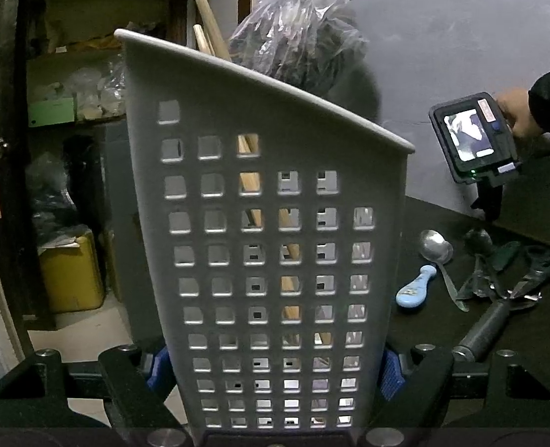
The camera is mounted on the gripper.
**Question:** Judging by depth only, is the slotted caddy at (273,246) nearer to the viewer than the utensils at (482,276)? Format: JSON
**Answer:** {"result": true}

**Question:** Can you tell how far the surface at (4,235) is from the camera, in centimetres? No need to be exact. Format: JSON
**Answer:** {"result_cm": 126}

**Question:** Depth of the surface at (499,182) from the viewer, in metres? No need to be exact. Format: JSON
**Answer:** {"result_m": 0.40}

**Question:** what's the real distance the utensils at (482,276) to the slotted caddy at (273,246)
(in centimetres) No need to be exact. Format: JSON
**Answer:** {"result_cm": 30}

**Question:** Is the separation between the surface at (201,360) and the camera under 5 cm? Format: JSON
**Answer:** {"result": false}

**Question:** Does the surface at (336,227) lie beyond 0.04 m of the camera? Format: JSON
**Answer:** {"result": true}

